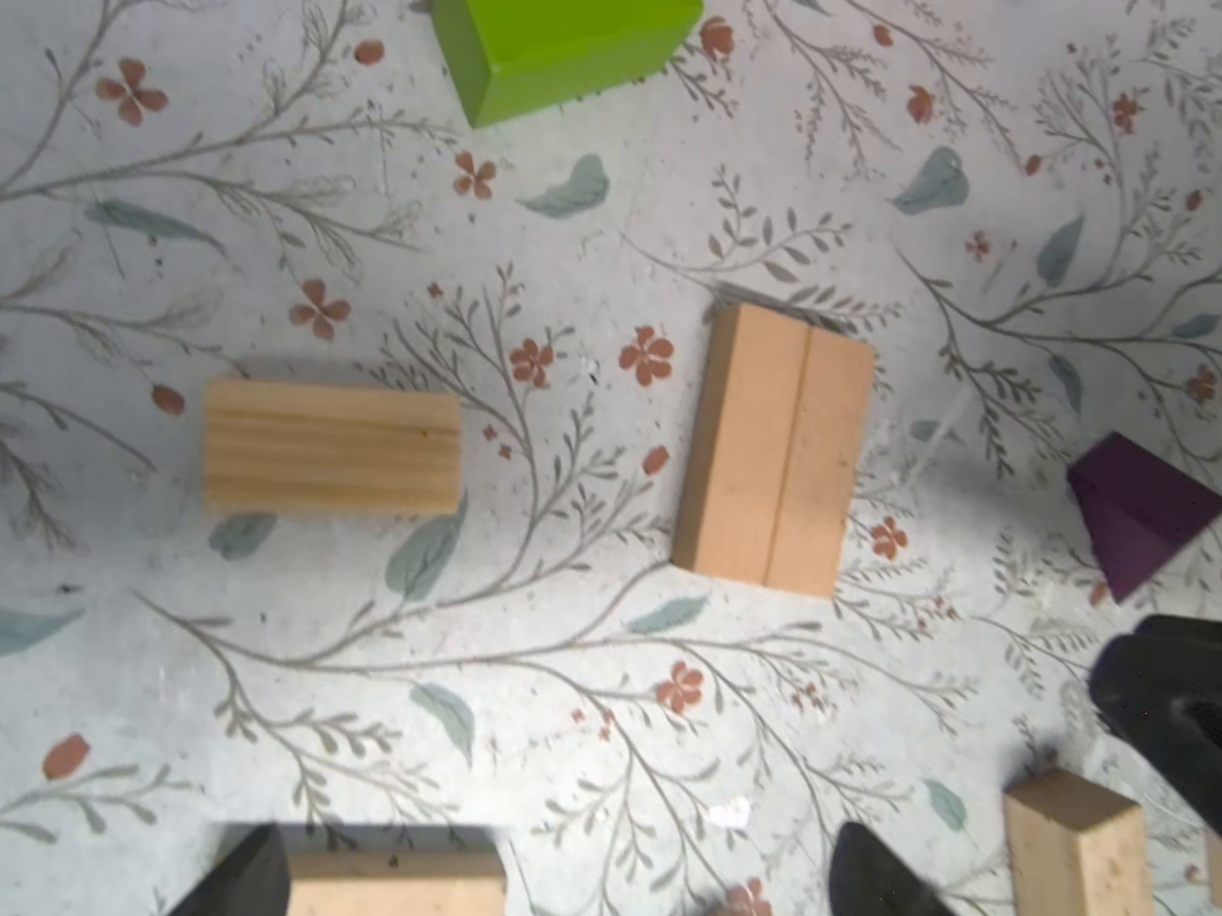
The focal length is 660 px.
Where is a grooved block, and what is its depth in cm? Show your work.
Position in the image: (304, 446)
Edges: (204, 445), (460, 449)
Size in the image = sqrt((460 - 204)**2 + (449 - 445)**2) = 256 px
Physical size ~ 6.0 cm
Distance from the camera = focal length * physical size / size in the image = 660 * 6.0 / 256 = 15.5 cm
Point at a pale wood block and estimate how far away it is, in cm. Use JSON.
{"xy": [1076, 826], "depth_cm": 22.4}
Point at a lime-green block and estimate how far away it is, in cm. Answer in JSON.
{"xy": [566, 5], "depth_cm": 16.0}
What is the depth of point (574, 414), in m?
0.194
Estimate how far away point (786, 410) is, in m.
0.197
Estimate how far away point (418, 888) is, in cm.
17.3
